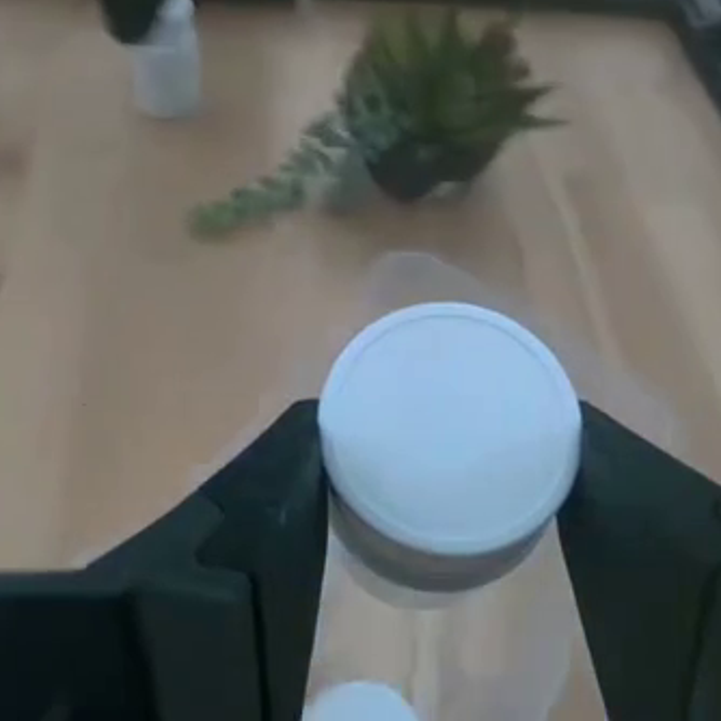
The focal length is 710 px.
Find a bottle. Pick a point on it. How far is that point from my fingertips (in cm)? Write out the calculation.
Where the fingertips would meet: at (430, 454), depth: about 10.9 cm
Bottle: at (162, 55), depth: about 40.8 cm
Ahead = object depth - fingertip depth = 40.8 - 10.9 = 29.9 cm
Right of the fingertips: about -12.7 cm
Down from the fingertips: about -18.2 cm
Straight-line distance = sqrt(ahead^2 + right^2 + down^2) = sqrt(29.9^2 + (-12.7)^2 + (-18.2)^2) = 37.2 cm
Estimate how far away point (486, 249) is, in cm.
41.6
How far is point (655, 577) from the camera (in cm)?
7.2
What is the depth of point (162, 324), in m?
0.357
